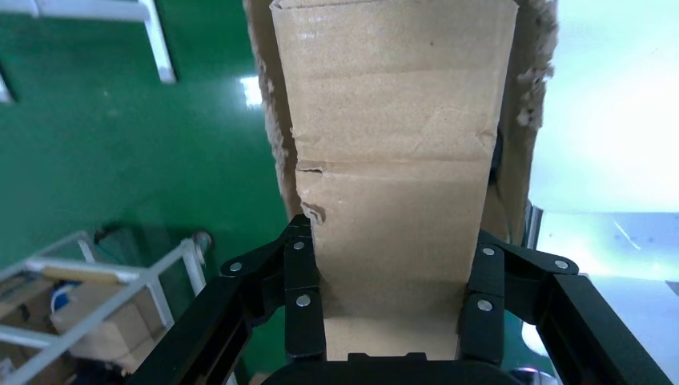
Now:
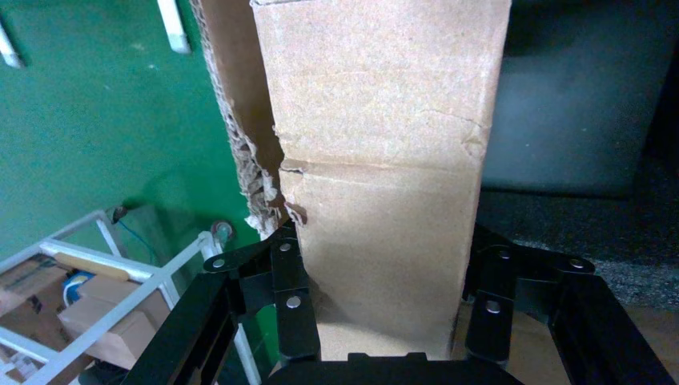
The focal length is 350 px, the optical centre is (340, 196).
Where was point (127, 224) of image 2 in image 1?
[105, 245]
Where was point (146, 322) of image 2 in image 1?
[137, 314]
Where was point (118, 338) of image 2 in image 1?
[112, 327]
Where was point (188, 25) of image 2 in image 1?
[175, 60]
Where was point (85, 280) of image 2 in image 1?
[72, 288]
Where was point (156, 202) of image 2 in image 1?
[134, 224]
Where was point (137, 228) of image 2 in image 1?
[115, 247]
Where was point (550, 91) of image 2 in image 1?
hidden
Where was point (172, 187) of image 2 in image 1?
[154, 205]
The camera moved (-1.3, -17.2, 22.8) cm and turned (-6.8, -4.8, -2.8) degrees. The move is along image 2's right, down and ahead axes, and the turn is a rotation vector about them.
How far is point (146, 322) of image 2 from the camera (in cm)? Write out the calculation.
Same point in image 1: (137, 314)
Lens distortion: small
Without the rotation = (137, 314) rotated by (6.8, 4.8, 2.8) degrees = (176, 257)
Disparity in y = 257 - 322 = -65 px
Pixels from centre = 257 - 196 = 61 px
Depth = (focal length * move down - pixels from centre * move ahead) / disparity = (350 * (-17.2) - 61 * 22.8) / (-65) = (-6020 - 1390.8) / (-65) = -7410.8 / (-65) = 114.0 cm
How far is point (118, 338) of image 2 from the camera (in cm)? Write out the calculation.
Same point in image 1: (112, 327)
Lens distortion: small
Without the rotation = (112, 327) rotated by (6.8, 4.8, 2.8) degrees = (154, 267)
Disparity in y = 267 - 338 = -71 px
Pixels from centre = 267 - 196 = 71 px
Depth = (focal length * move down - pixels from centre * move ahead) / disparity = (350 * (-17.2) - 71 * 22.8) / (-71) = (-6020 - 1618.8) / (-71) = -7638.8 / (-71) = 107.6 cm
